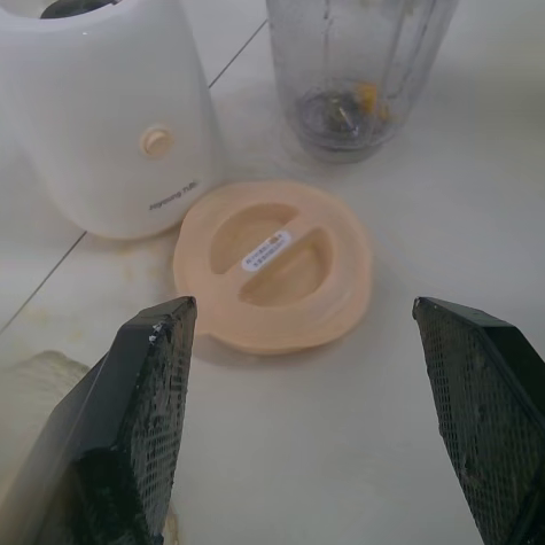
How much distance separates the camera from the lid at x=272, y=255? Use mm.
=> ~273 mm.
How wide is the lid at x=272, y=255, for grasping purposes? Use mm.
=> ~119 mm.
